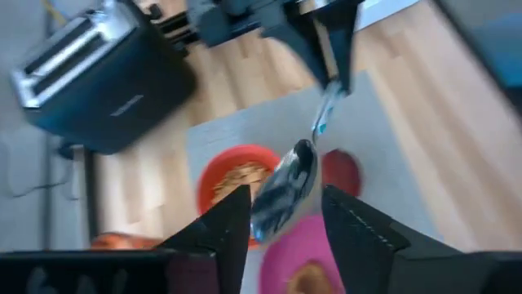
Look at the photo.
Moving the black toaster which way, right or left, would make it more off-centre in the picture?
left

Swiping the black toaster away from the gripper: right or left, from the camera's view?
left

